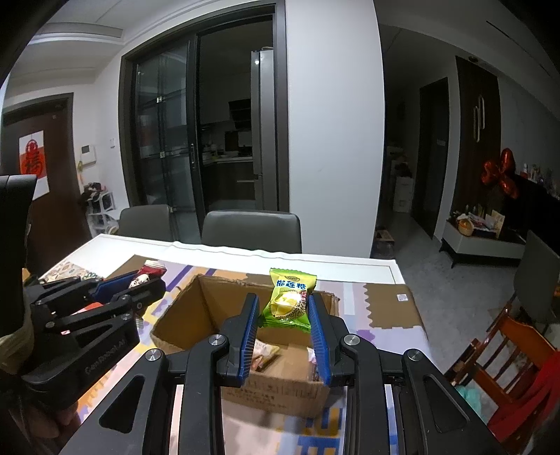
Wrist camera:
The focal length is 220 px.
| greater camera distance (the point at <338, 350>, the point at <167, 168>) | The point at <167, 168>. |
| greater camera distance (the point at <429, 267>, the point at <357, 133>) | The point at <429, 267>. |
| greater camera distance (the point at <334, 200>, the point at <442, 211>) | The point at <442, 211>. |
